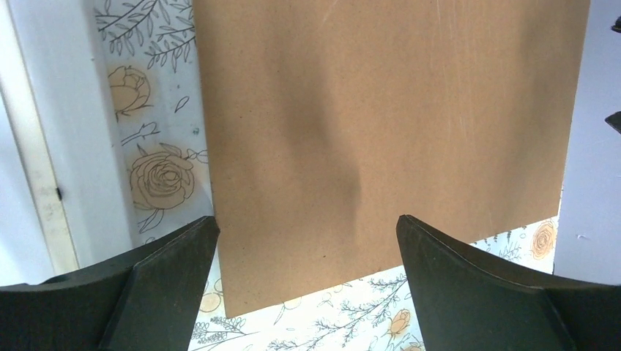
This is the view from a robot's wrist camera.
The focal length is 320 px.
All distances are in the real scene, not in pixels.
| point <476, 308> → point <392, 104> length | 13 centimetres |
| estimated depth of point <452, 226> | 23 centimetres |
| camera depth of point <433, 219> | 22 centimetres |
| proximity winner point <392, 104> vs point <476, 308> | point <476, 308> |
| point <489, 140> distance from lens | 23 centimetres |
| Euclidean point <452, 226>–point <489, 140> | 7 centimetres |
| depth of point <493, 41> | 21 centimetres |
